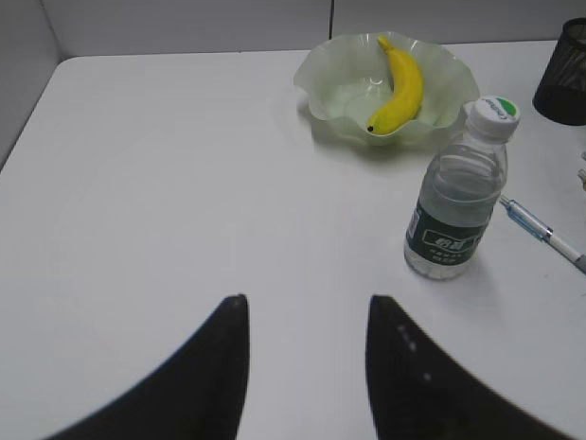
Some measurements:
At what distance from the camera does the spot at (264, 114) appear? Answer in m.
0.590 meters.

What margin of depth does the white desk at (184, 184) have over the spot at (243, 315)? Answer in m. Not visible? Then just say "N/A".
0.398 meters.

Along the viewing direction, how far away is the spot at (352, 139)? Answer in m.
0.547 meters.

